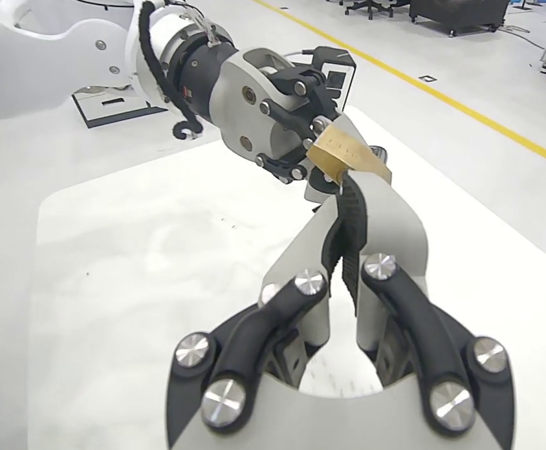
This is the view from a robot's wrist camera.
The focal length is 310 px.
lens-to-brass padlock at (349, 152) distance = 17 cm
lens-to-spot at pixel (148, 394) distance = 33 cm
lens-to-spot at pixel (204, 85) distance = 21 cm
lens-to-spot at pixel (353, 333) distance = 33 cm
lens-to-spot at pixel (76, 424) distance = 33 cm
lens-to-spot at pixel (378, 107) distance = 201 cm
closest to lens, the spot at pixel (165, 20) or the spot at pixel (519, 88) = the spot at pixel (165, 20)
